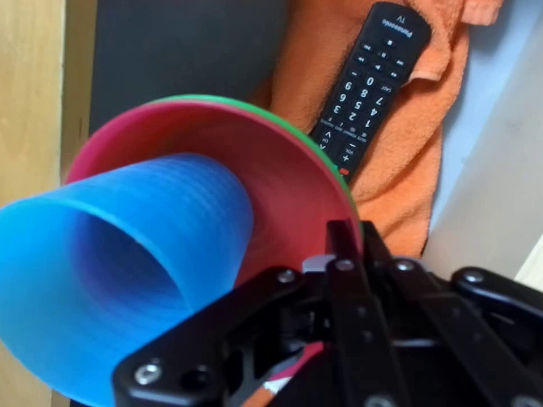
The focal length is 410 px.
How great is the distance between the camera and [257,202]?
206mm

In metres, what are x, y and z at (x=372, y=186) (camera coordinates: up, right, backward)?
(0.015, 0.093, -0.382)

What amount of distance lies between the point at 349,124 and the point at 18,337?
28.1cm

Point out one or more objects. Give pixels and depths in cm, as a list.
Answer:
- stacked bowls [298, 186]: 19.5 cm

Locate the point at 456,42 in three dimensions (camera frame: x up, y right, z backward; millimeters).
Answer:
(129, 149, -334)

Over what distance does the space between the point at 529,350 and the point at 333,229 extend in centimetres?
7.1

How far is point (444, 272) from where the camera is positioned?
0.340 metres

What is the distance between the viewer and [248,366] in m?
0.107

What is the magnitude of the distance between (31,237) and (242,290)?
0.294 feet

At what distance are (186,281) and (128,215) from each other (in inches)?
1.04

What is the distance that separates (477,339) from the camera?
0.087 meters

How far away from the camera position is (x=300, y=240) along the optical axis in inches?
8.11

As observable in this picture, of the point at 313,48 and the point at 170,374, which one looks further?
the point at 313,48

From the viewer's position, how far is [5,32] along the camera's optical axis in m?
0.190

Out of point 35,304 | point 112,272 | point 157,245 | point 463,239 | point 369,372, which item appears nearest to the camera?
point 369,372

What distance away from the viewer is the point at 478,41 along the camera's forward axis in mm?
348

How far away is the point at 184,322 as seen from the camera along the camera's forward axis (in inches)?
3.95

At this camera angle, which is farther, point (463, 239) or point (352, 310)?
point (463, 239)
